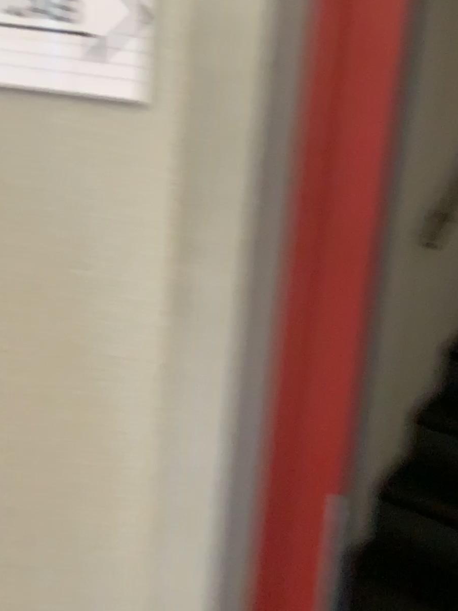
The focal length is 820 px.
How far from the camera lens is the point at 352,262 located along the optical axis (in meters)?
0.84

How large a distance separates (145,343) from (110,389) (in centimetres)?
7

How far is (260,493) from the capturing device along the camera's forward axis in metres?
0.91

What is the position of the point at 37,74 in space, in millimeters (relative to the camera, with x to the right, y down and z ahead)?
(-180, -217, 756)

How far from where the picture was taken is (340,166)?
81 cm

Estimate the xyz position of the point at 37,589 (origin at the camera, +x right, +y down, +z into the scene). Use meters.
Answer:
(-0.21, 0.31, 0.94)

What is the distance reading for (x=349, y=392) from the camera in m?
0.89

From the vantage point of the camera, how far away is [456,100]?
2.40m

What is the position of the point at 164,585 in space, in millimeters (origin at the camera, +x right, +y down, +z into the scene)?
(-67, 290, 881)

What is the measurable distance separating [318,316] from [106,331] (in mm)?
221

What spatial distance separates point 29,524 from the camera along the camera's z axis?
92 centimetres

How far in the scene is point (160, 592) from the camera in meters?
0.89

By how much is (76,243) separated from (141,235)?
0.07 meters

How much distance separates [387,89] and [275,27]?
0.46 ft

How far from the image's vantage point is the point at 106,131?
0.77 m

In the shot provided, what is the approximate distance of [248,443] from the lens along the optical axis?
32.5 inches
